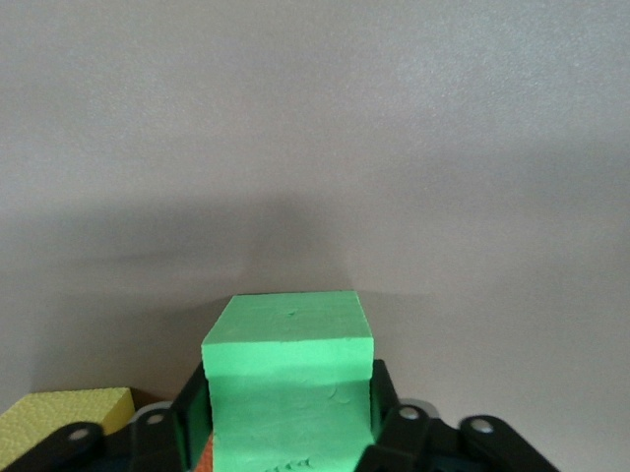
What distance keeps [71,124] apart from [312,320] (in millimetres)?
143

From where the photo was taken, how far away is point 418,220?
18.0 centimetres

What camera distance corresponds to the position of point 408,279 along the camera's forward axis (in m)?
0.187

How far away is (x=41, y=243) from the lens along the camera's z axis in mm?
190

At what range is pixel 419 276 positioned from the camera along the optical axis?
0.186 m

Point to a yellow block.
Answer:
[64,417]

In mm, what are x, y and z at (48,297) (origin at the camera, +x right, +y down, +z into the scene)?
(-140, 31, 197)

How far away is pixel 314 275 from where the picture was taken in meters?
0.187

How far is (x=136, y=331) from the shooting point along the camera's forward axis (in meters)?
0.200

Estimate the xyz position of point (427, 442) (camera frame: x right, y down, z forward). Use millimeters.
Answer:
(30, 56, 103)

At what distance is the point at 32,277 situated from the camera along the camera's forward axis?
0.638 feet

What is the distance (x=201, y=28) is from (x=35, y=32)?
0.074 meters

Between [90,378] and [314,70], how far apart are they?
0.199 meters

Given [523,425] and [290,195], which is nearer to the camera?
[290,195]

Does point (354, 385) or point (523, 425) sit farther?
point (523, 425)

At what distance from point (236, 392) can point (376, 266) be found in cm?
8.7

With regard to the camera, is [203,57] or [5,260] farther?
[5,260]

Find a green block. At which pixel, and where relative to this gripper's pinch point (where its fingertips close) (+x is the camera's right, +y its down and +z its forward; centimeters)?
(286, 383), offset (0.0, -0.8, -2.9)

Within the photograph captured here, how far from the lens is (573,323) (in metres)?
0.189
